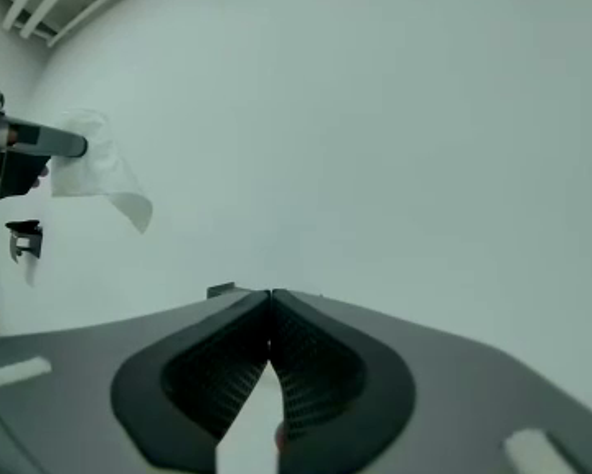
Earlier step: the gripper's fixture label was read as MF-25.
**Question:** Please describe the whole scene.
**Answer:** A dark gripper with its two fingertips touching fills the lower part of the view, in front of a large, plain, pale wall. At the left, a dark and grey device is next to a thin white sheet that hangs with a curled corner. White bars are visible at the top left.

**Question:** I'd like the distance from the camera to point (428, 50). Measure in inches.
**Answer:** 16.4 inches.

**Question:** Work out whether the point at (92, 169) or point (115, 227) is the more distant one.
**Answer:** Point (115, 227).

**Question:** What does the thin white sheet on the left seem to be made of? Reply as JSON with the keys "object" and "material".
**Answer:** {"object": "thin white sheet", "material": "paper or thin cloth"}

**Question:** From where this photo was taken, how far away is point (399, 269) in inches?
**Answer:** 17.5 inches.

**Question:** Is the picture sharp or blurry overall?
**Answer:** Somewhat soft and blurry

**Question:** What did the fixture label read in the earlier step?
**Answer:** MF-25

